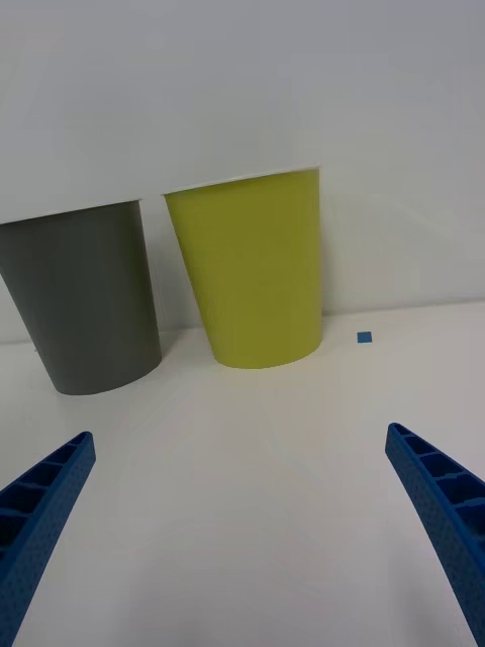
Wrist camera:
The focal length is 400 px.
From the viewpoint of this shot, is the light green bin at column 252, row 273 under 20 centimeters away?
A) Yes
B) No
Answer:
B
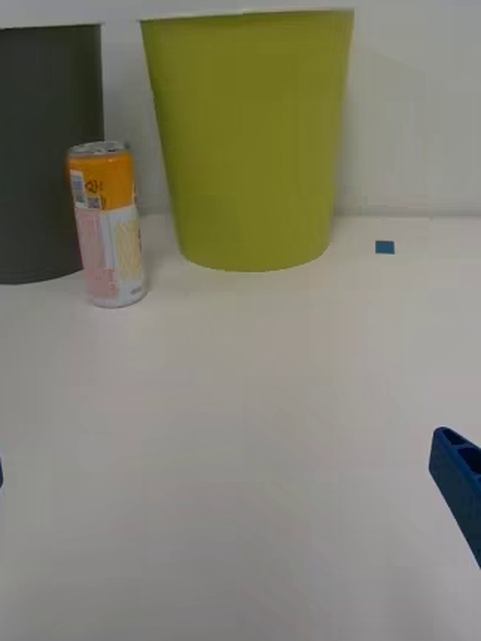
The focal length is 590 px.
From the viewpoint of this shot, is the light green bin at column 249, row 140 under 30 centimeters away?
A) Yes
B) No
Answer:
B
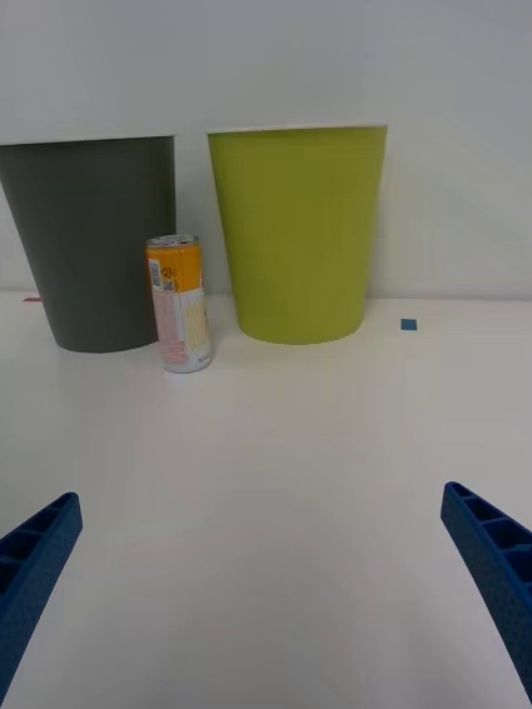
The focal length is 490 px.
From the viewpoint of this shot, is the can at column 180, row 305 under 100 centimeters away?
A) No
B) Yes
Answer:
B
